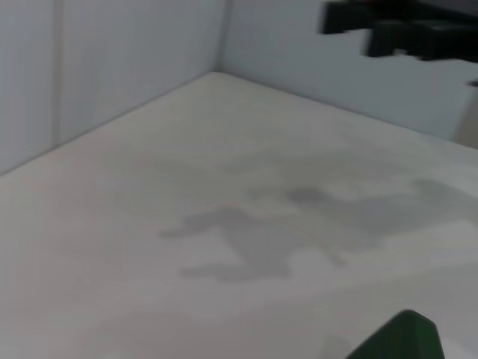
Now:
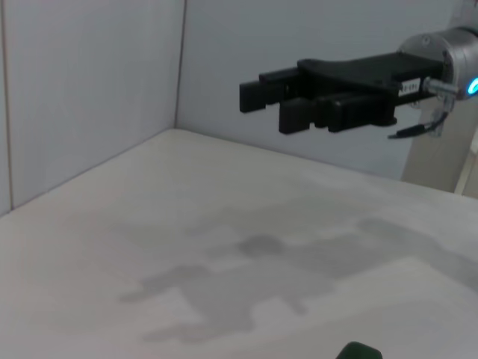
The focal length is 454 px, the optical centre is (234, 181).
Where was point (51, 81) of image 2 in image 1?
[101, 15]
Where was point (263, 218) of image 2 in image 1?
[307, 173]
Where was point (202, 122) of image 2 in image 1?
[247, 66]
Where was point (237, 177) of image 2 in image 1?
[281, 127]
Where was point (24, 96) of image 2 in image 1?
[73, 29]
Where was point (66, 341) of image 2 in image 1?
[113, 281]
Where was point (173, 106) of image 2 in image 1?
[218, 47]
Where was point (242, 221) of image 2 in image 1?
[286, 174]
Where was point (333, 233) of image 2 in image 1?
[380, 193]
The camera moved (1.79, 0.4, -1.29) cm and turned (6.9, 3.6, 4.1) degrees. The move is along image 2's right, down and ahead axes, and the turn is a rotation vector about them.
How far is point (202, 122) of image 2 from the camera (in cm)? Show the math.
Match in image 1: (247, 66)
Lens distortion: small
Corrected for the turn = (247, 66) rotated by (-6.9, -3.6, -4.1) degrees = (212, 123)
Disparity in x = 212 - 202 = 10 px
Pixels from centre = 212 - 234 = -22 px
Depth = (focal length * move right - pixels from centre * move ahead) / disparity = (454 * 1.79 - (-22) * (-1.29)) / 10 = (812.66 - 28.38) / 10 = 784.28 / 10 = 78.4 cm
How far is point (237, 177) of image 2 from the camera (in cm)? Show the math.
Match in image 1: (281, 127)
Lens distortion: small
Corrected for the turn = (281, 127) rotated by (-6.9, -3.6, -4.1) degrees = (250, 180)
Disparity in x = 250 - 237 = 13 px
Pixels from centre = 250 - 234 = 16 px
Depth = (focal length * move right - pixels from centre * move ahead) / disparity = (454 * 1.79 - 16 * (-1.29)) / 13 = (812.66 - (-20.64)) / 13 = 833.3 / 13 = 64.1 cm
